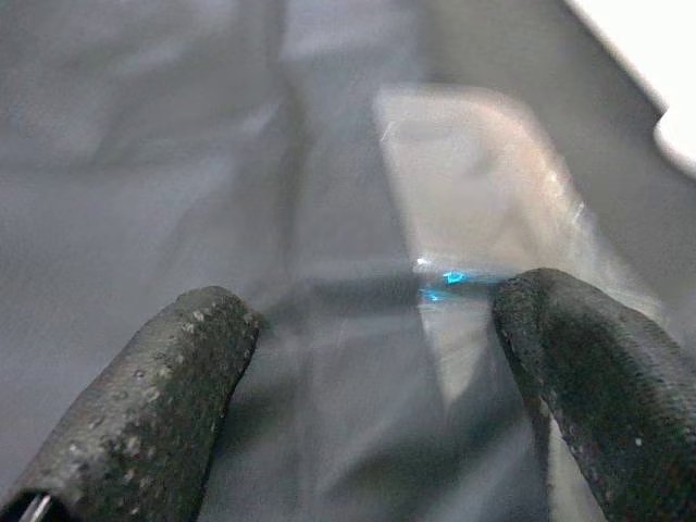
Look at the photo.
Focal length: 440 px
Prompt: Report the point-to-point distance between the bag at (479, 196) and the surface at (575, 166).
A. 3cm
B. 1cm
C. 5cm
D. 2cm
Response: C.

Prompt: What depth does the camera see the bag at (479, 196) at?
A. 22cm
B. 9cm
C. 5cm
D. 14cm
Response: D.

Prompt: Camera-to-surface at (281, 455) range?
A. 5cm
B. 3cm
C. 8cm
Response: C.

